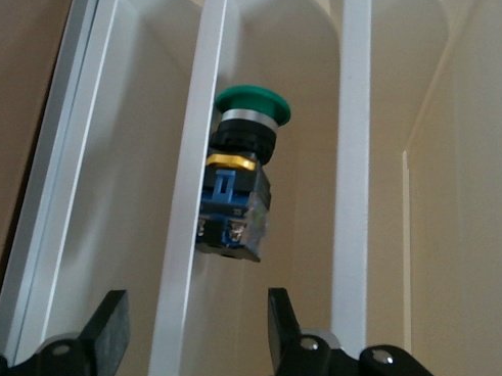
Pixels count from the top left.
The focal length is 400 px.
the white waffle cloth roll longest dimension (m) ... no white waffle cloth roll in this image
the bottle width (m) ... not visible
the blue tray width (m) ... not in frame
